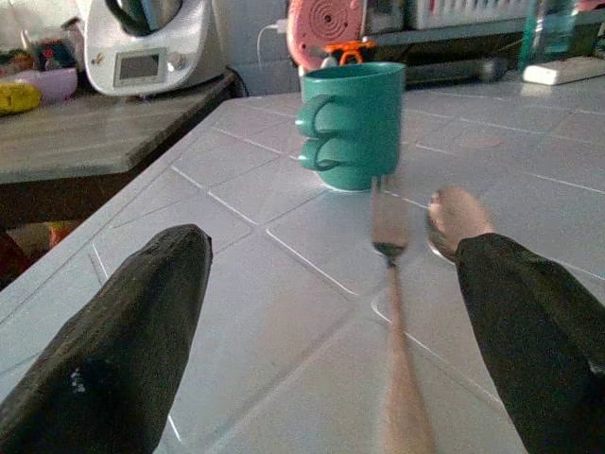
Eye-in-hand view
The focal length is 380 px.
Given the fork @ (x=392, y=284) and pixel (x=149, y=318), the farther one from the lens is the fork @ (x=392, y=284).
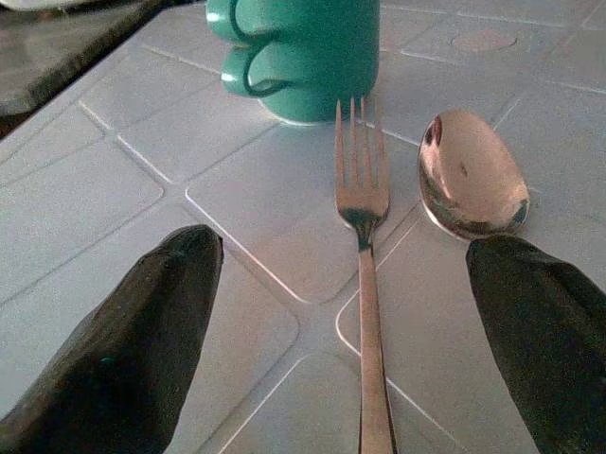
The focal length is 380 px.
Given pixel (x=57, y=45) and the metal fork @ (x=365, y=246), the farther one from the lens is pixel (x=57, y=45).
